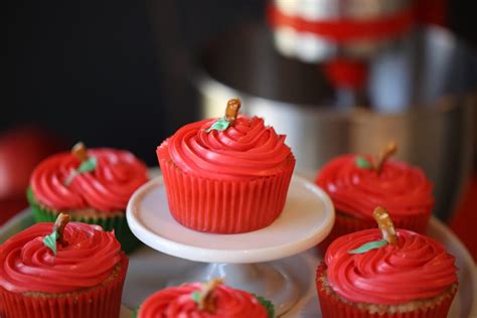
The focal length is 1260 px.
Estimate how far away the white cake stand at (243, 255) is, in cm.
65.0
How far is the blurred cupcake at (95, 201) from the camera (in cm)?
71.7
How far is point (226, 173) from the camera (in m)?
0.64
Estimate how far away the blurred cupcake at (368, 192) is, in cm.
71.5
